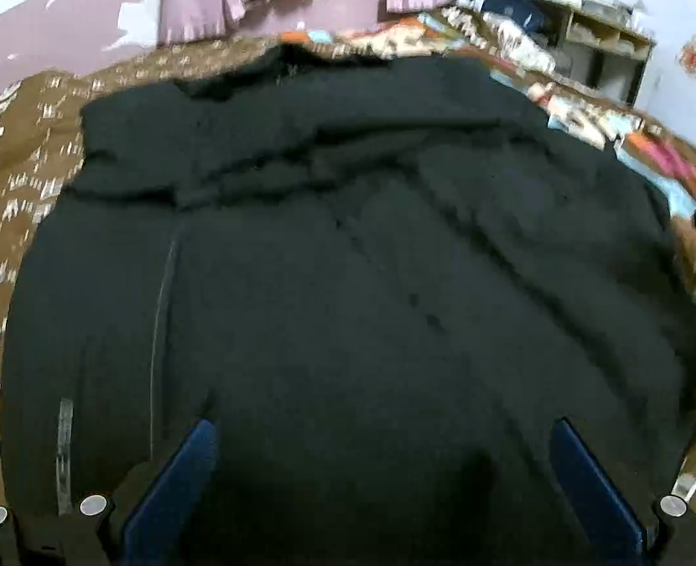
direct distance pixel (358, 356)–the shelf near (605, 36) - 202.9 centimeters
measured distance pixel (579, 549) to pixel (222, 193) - 30.0 centimeters
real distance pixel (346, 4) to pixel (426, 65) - 94.0 centimeters
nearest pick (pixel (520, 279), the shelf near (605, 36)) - Pixel (520, 279)
